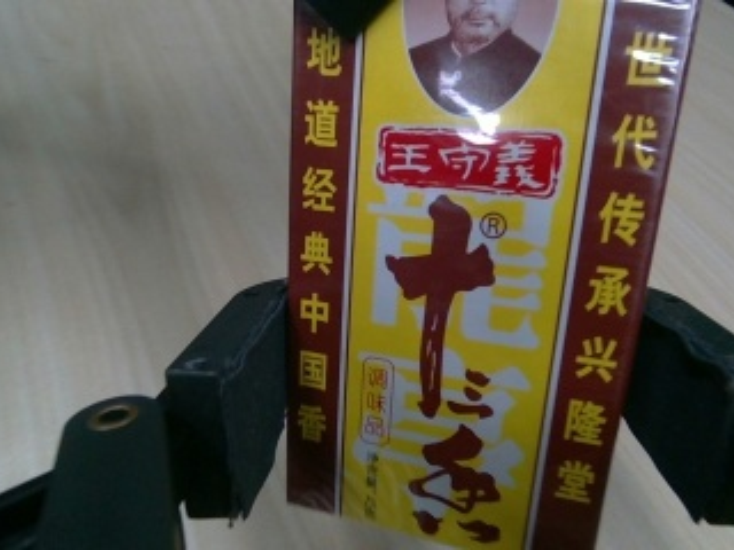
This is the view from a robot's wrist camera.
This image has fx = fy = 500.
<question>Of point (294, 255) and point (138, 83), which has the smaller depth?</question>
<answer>Point (294, 255).</answer>
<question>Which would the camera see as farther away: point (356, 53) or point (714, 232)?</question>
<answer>Point (714, 232).</answer>
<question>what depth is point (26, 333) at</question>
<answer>~16.6 cm.</answer>
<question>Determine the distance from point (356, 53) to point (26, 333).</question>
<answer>~15.2 cm.</answer>
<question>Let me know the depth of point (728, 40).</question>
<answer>~38.3 cm.</answer>
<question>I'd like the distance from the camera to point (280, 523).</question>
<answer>~14.2 cm.</answer>
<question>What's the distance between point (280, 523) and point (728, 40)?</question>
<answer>~47.9 cm.</answer>
